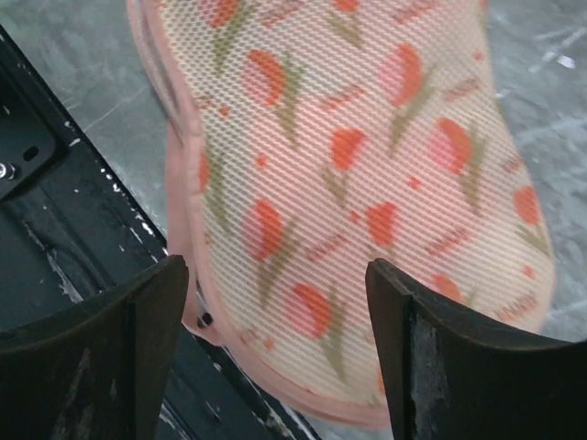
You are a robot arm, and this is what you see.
Question: Tell me how far into the scene pixel x=124, y=404 sits, measured from the camera.
Answer: 9.3 cm.

Question: Compute the norm of the vector from pixel x=71, y=348 to pixel x=323, y=361.
Answer: 15.3 cm.

Question: Which is farther out, pixel x=281, y=109 or pixel x=177, y=174?
Answer: Pixel x=177, y=174.

Question: How far is pixel x=323, y=361 beyond pixel x=71, y=348 as seen from the camera?
Answer: 13.4 cm.

